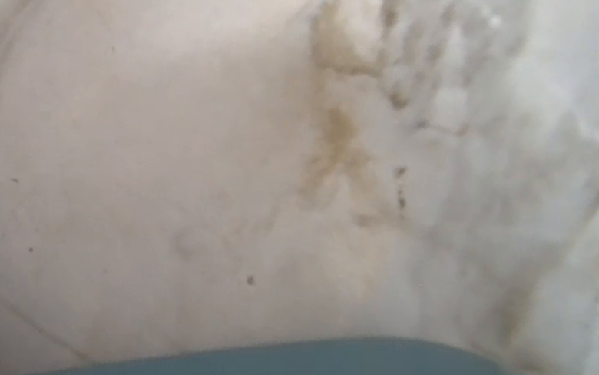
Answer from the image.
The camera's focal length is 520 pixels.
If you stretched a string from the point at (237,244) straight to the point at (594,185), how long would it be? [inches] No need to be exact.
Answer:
2 inches
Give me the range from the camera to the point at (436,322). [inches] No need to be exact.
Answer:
4 inches
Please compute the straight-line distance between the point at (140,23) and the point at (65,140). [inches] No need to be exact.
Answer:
1 inch
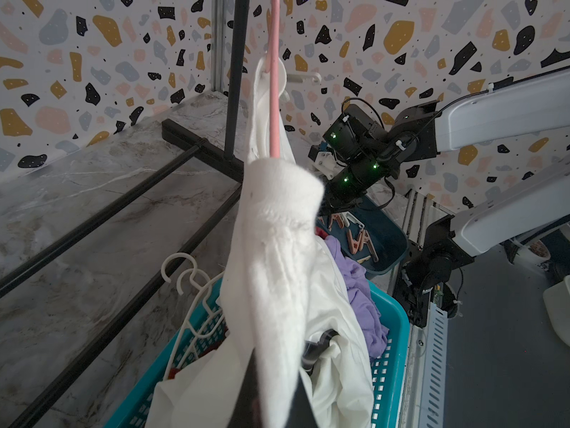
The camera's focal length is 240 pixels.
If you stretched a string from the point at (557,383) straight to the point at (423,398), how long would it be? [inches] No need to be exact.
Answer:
13 inches
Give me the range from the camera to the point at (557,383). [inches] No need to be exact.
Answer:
19 inches
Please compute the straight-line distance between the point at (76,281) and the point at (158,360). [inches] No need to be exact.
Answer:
9 inches
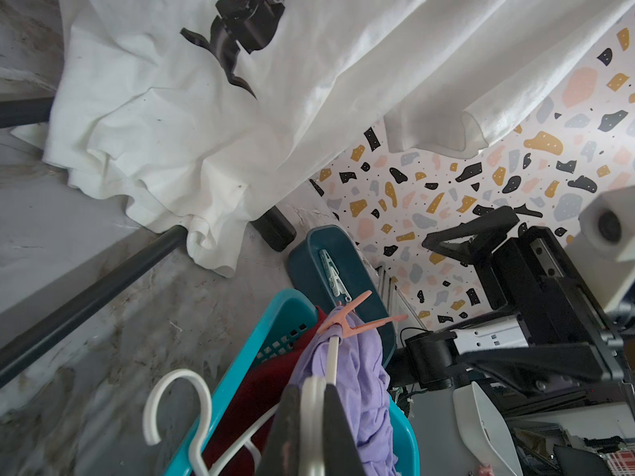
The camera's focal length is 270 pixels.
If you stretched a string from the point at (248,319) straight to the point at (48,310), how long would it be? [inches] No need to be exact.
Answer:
8 inches
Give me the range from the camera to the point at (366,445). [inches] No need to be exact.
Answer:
10 inches
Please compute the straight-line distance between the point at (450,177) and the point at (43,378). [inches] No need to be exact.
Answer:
29 inches
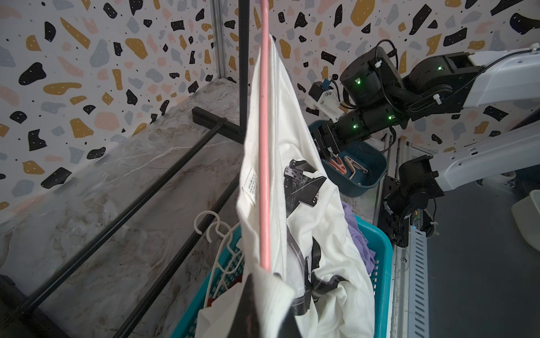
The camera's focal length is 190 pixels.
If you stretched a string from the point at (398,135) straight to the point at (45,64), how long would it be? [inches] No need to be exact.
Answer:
39 inches
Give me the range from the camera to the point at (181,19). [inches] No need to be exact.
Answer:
24 inches
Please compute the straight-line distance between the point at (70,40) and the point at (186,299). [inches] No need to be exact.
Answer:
23 inches
